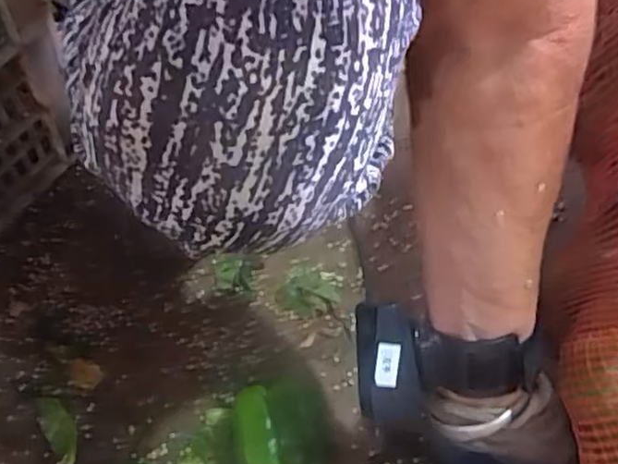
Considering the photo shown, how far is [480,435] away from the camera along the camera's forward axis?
1.220 feet

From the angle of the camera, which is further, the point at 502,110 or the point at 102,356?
the point at 102,356

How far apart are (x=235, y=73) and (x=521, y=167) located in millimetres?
192

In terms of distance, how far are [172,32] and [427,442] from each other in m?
0.458

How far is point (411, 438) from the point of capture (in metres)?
0.538

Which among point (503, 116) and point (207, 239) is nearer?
point (207, 239)

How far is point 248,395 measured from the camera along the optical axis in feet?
1.608

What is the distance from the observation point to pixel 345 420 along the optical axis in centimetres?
53.8

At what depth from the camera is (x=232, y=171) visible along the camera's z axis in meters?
0.179

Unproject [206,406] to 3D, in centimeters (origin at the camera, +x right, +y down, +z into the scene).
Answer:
(-9.0, 15.1, 52.2)

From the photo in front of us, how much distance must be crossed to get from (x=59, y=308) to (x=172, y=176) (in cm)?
40.5

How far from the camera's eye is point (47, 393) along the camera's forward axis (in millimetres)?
499

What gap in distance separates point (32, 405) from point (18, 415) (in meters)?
0.014

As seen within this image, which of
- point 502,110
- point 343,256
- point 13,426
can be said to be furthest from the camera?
point 343,256

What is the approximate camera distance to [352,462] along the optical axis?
52.5 centimetres

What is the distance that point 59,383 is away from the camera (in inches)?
19.87

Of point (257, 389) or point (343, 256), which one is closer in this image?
point (257, 389)

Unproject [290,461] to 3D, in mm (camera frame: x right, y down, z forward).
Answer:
(-15, 175, 461)

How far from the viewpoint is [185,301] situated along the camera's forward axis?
55.5 centimetres

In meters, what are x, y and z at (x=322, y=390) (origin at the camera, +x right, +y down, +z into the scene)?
(0.010, 0.140, 0.546)

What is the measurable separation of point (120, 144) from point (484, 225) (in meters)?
0.210

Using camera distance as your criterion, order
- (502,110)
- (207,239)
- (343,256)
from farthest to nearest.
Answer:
(343,256) → (502,110) → (207,239)

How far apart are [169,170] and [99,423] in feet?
1.284
